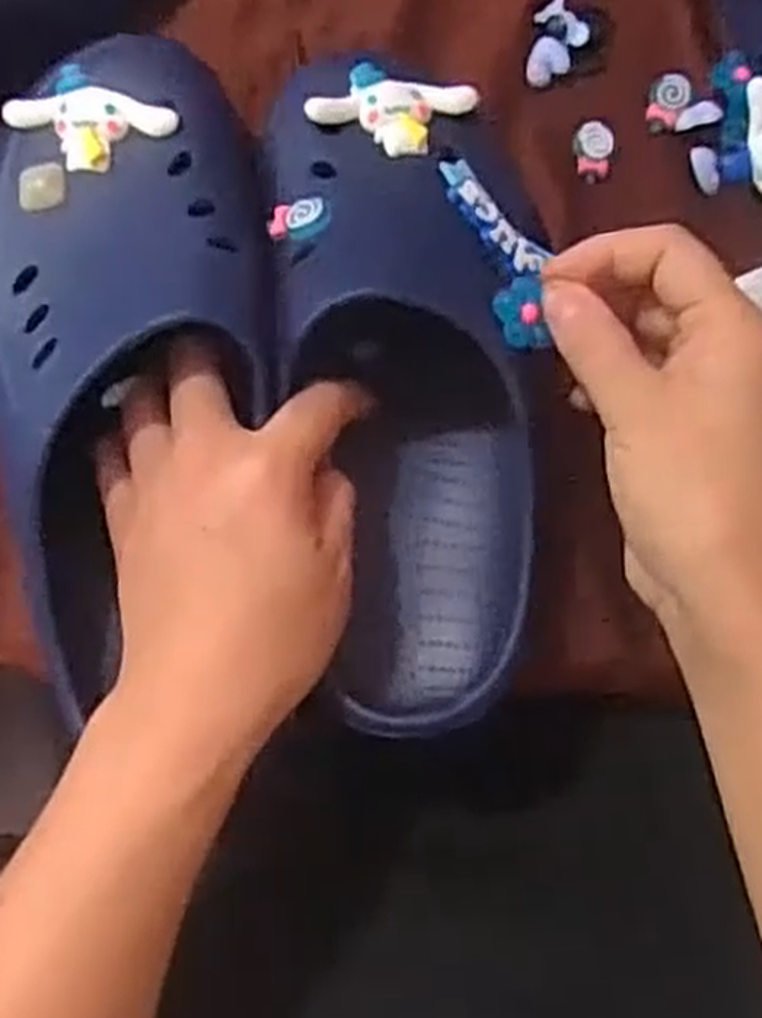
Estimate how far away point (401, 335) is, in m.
0.378
